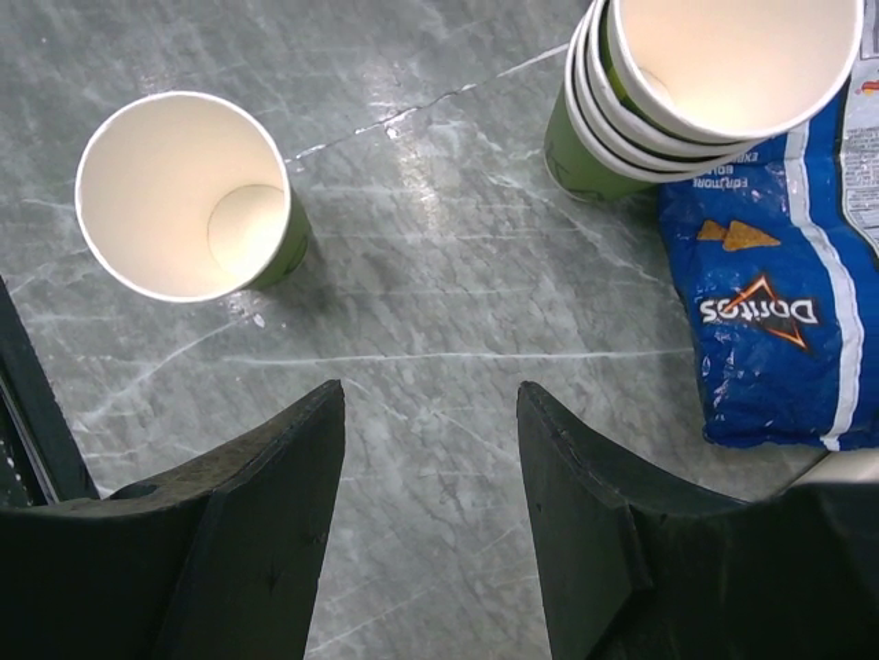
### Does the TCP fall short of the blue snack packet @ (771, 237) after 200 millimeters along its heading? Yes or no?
No.

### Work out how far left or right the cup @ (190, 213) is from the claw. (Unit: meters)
0.143 meters to the left.

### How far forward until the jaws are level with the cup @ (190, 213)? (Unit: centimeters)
16.1 centimeters.

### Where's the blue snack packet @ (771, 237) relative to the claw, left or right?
Right.

